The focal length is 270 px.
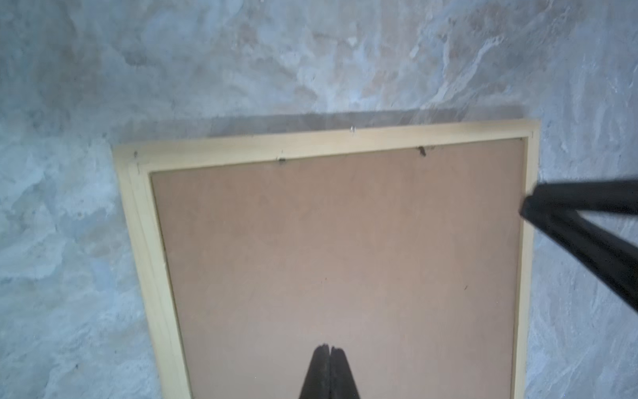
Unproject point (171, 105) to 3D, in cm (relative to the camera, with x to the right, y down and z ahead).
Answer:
(-8.8, -5.3, 16.2)

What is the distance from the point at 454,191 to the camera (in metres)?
0.24

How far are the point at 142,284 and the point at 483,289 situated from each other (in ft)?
0.98

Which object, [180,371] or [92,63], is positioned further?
[180,371]

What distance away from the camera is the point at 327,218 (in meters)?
0.20

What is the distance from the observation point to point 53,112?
0.479 ft

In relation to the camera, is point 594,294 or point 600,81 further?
point 594,294

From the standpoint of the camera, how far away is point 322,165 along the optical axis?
18.9 cm

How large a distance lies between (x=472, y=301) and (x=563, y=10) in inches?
11.12

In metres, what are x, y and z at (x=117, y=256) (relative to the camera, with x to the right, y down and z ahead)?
(-0.123, 0.033, 0.163)

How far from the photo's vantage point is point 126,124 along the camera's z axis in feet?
0.51

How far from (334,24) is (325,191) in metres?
0.11

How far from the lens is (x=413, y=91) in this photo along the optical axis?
215 millimetres

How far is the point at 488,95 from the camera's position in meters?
0.24

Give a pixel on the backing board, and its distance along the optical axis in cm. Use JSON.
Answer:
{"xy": [339, 250], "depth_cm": 20.2}

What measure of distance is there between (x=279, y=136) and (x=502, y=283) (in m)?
0.27

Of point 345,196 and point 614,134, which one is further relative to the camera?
point 614,134

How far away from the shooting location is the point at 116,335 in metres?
0.17
